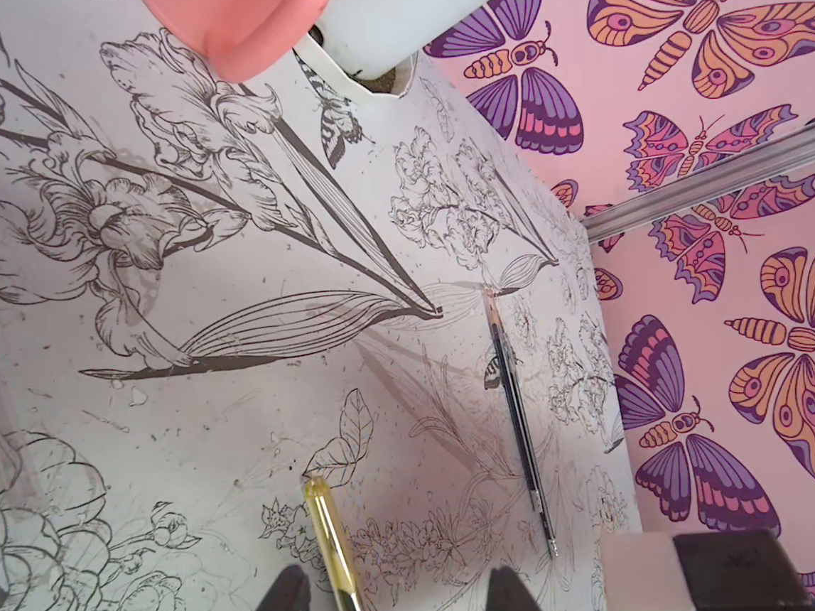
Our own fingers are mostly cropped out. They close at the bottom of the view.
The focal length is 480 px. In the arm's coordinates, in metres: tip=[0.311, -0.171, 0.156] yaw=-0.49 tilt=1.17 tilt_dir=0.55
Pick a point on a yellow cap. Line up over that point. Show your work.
Yellow cap: pixel (333, 542)
Where the gripper would land: (110, 584)
Offset right in the picture ≈ 0.104 m
Offset up in the picture ≈ 0.017 m
Picture right, in the arm's axes = (cos(yaw), sin(yaw)) = (cos(-0.49), sin(-0.49)) = (0.882, -0.471)
Picture up, in the arm's axes = (-sin(yaw), cos(yaw)) = (0.471, 0.882)
Move = offset right · picture right + offset up · picture up = 0.104 · (0.882, -0.471) + 0.017 · (0.471, 0.882) = (0.100, -0.034) m
Target = tip + move = (0.311, -0.171) + (0.100, -0.034) = (0.411, -0.205) m
Length of the move = √(0.100² + (-0.034)²) = 0.106 m
Lined up before the move (within 0.02 m)? 0.106 ≥ 0.02, so no
